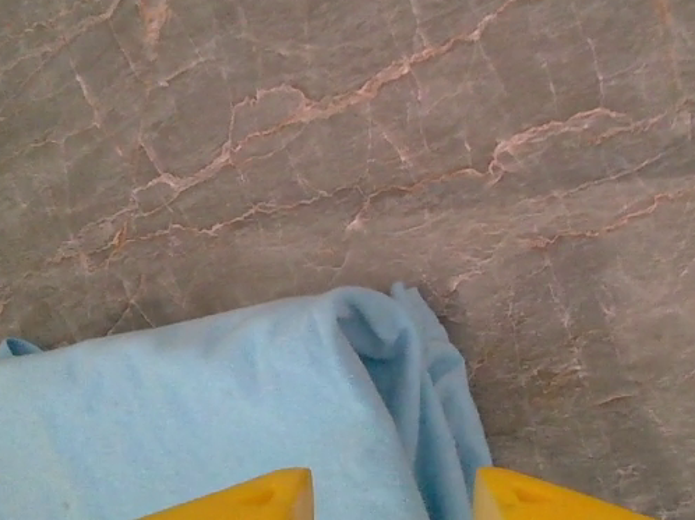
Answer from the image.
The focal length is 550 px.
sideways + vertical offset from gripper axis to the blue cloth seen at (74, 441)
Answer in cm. left by 10.4, down by 5.1
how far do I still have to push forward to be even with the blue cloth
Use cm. 6.9
